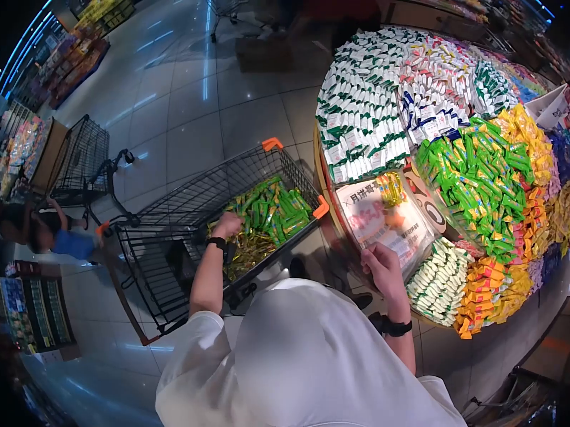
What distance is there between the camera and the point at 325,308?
41.8 centimetres

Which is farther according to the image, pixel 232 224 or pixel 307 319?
pixel 232 224

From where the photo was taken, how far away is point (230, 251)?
0.639 m

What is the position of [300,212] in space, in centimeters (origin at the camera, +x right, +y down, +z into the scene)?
(7.5, -0.3, 104.8)

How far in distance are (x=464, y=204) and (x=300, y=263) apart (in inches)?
43.97

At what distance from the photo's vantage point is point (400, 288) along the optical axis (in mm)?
393

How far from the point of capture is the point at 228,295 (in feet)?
4.370

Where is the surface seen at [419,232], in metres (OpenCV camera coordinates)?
(0.516, 0.075, 0.723)

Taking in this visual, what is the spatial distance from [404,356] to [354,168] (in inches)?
22.73

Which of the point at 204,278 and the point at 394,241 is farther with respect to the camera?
the point at 394,241

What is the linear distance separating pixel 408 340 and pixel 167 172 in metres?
1.929

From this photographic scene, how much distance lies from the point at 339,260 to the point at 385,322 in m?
1.059

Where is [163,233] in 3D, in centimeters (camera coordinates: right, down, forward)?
(-95.5, 16.0, 153.0)

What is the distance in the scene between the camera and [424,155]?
22.45 inches

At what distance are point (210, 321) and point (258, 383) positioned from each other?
17.2cm

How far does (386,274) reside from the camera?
1.319 ft

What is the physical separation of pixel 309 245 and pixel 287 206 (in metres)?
0.556

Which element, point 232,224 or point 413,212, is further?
point 413,212

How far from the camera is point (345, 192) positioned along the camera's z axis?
0.778 meters

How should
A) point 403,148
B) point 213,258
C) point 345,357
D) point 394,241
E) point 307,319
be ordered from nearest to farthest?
1. point 345,357
2. point 307,319
3. point 213,258
4. point 403,148
5. point 394,241

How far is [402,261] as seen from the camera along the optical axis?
2.330 feet

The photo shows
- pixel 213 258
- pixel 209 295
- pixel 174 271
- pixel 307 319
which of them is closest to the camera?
pixel 307 319

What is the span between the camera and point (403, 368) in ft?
0.823
